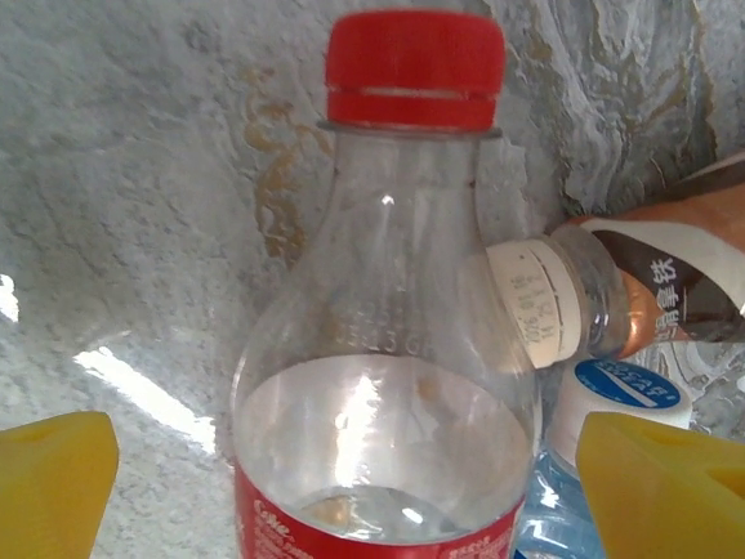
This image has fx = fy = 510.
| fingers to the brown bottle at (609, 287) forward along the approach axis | 33 millimeters |
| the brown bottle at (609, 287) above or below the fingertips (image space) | above |
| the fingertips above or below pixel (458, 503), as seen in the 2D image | above |
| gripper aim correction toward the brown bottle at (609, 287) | right: 61 millimeters, up: 14 millimeters |
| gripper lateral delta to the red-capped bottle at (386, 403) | right: 7 millimeters |
